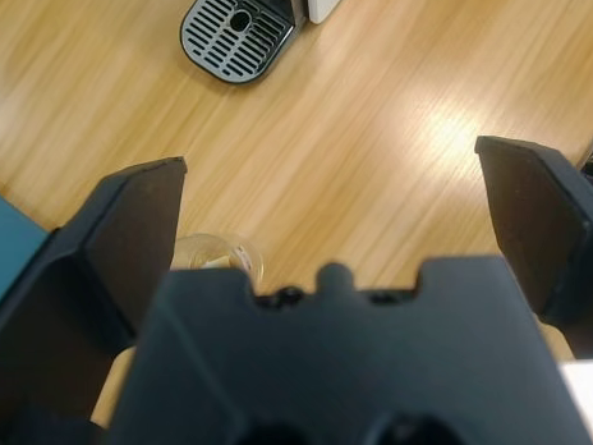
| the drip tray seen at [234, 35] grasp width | 83 millimetres |
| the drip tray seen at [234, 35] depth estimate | 328 millimetres |
